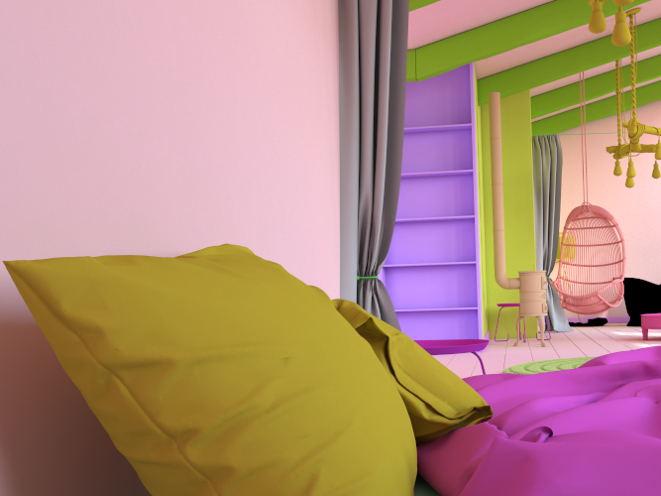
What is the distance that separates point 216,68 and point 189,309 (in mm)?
1430

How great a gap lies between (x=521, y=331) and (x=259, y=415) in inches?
392

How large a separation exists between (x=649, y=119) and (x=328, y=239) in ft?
36.4

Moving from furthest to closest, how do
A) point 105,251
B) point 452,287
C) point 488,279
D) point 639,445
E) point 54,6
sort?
1. point 488,279
2. point 452,287
3. point 105,251
4. point 54,6
5. point 639,445

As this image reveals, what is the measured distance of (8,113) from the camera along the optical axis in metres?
1.57

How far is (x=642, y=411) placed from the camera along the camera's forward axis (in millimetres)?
2015

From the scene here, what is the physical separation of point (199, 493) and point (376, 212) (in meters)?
3.25

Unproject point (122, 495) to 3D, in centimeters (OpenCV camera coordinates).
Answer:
(-45, 54, 192)

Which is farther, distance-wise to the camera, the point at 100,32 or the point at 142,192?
the point at 142,192

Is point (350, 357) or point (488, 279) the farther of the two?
point (488, 279)

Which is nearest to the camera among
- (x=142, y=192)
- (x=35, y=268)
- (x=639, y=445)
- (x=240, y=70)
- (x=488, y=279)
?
(x=35, y=268)

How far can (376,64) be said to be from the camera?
471 cm

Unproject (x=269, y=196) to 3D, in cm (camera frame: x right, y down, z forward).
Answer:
(-22, -18, 319)

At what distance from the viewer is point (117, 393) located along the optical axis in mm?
1355

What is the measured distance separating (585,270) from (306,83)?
36.0 feet

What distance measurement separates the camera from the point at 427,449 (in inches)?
84.3

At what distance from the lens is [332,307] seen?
1.80 m

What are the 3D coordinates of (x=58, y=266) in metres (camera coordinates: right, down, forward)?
(-0.41, 0.03, 1.34)

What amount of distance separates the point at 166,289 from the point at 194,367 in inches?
5.4

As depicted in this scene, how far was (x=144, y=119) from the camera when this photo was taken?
7.04 ft

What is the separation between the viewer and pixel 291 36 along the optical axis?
3.64 metres

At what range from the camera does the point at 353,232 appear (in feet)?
14.7

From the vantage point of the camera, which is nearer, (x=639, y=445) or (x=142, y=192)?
(x=639, y=445)
